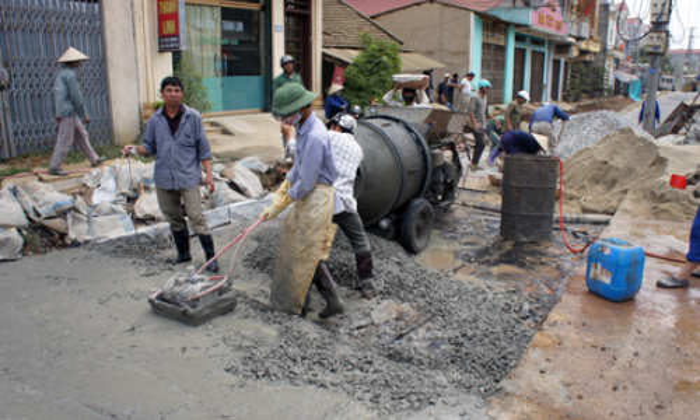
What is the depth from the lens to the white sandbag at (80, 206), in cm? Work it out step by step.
Opposite edges: (75, 193), (87, 215)
Actual span parallel to the image plane: about 28.8 cm
Span in the image = sqrt((87 - 75)^2 + (215 - 193)^2) = 25 px
Focal length: about 560 px
Distance = focal length * actual span / span in the image = 560 * 28.8 / 25 = 645.1 cm
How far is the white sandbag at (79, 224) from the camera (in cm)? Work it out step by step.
Opposite edges: (77, 212), (77, 242)
Actual span parallel to the image plane: about 32.5 cm
Span in the image = 242 - 212 = 30 px
Distance = focal length * actual span / span in the image = 560 * 32.5 / 30 = 606.7 cm
